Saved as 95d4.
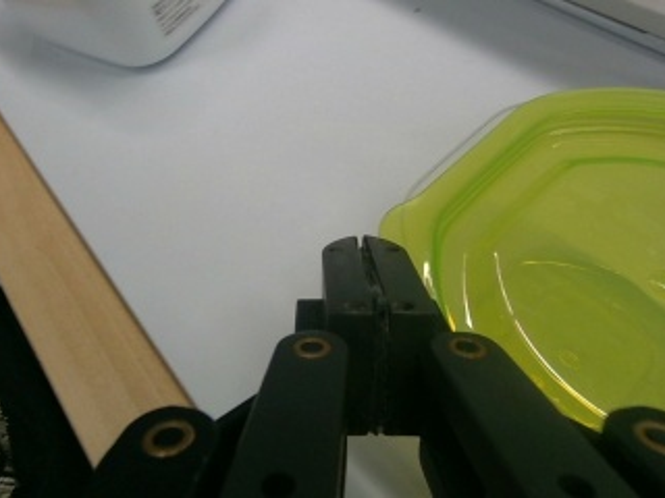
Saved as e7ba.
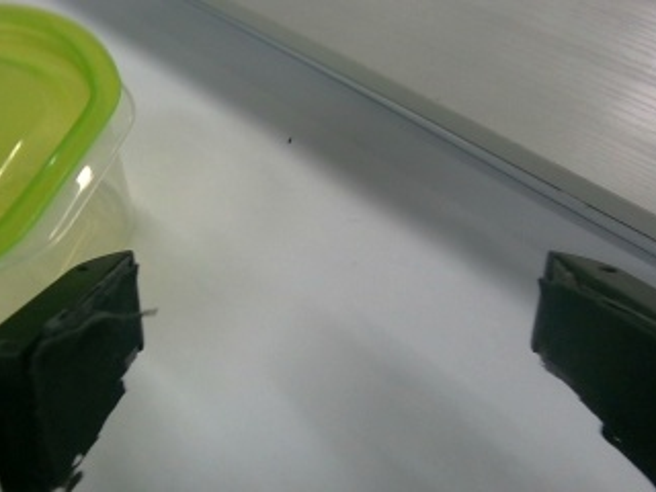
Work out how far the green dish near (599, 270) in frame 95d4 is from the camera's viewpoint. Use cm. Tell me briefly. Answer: The camera is 15.7 cm from the green dish near (599, 270) in frame 95d4.
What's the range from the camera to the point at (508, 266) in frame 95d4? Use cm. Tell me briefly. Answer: About 16.6 cm.
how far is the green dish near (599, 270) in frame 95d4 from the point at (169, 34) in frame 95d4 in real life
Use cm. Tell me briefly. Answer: About 22.5 cm, straight-line.
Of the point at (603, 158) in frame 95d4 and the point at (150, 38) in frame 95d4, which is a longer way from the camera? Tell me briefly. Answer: Probably the point at (150, 38) in frame 95d4.
